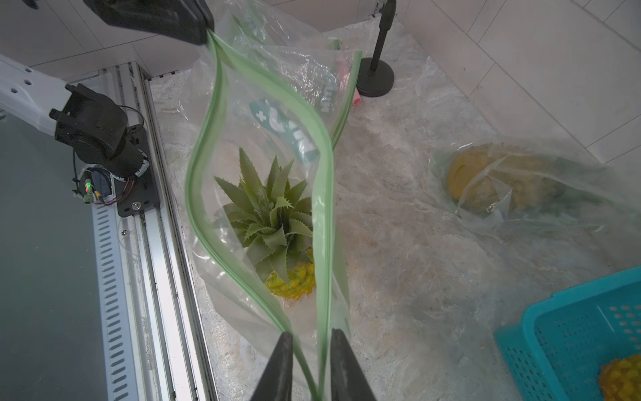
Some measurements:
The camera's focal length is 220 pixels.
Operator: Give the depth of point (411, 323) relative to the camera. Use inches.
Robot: 14.6
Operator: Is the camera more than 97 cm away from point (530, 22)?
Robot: nope
